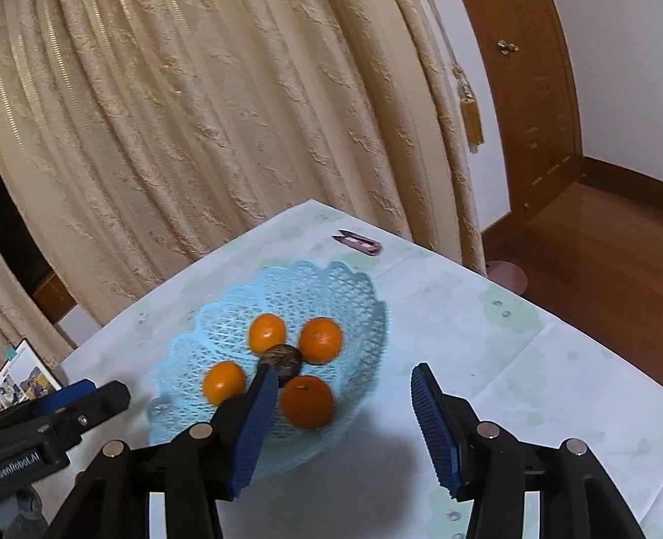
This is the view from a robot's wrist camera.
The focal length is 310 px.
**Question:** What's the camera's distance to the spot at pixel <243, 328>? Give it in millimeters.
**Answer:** Roughly 306 millimeters from the viewpoint.

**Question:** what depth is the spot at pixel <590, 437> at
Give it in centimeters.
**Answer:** Somewhere near 11.7 centimeters.

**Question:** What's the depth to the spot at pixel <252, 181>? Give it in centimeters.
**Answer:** I'd say 72.8 centimeters.

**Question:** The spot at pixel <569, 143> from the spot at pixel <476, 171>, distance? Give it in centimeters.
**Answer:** Close to 100.7 centimeters.

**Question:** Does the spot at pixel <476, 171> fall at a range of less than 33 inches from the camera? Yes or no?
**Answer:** No

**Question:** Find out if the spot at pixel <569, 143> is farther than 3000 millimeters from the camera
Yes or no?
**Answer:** No

